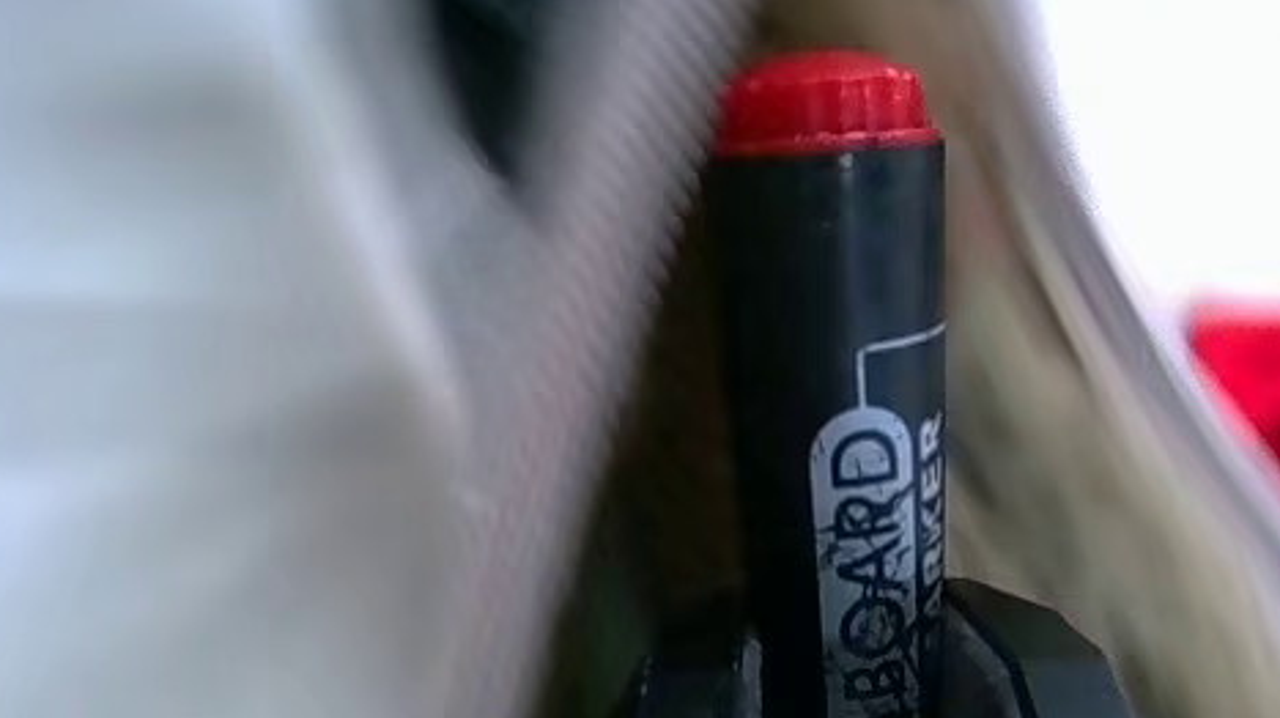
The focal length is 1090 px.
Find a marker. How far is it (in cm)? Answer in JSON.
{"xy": [823, 187], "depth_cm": 7.9}
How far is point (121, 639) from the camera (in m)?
0.180
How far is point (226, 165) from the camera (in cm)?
21.5
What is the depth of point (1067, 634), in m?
0.085
